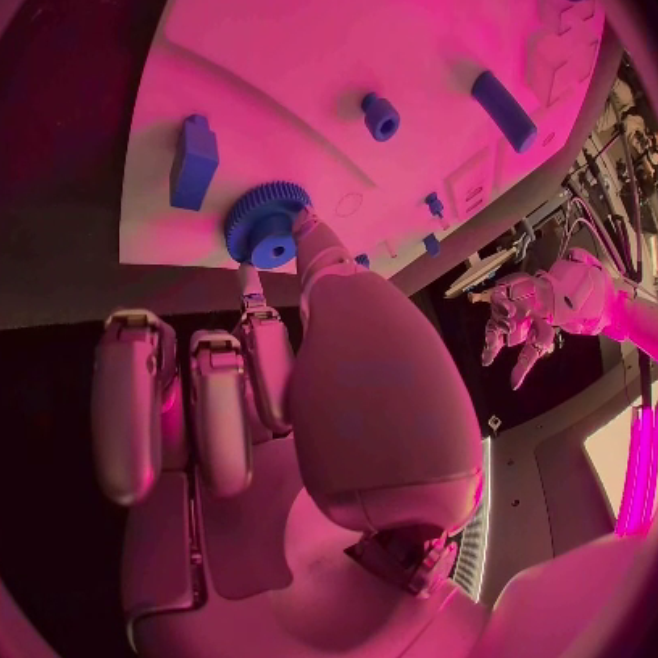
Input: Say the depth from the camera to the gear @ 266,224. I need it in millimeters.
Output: about 111mm
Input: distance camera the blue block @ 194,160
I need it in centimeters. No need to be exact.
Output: about 5cm
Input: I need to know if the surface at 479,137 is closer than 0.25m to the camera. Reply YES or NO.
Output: YES
